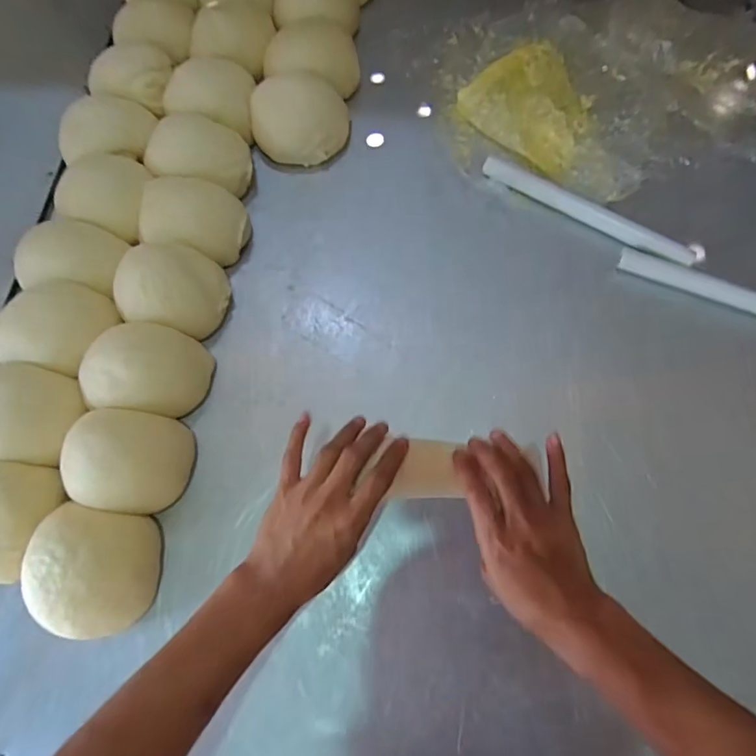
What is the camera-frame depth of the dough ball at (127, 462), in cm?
45.5
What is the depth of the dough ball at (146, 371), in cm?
48.4
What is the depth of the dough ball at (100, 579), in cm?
42.8
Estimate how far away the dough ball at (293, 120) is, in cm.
58.9
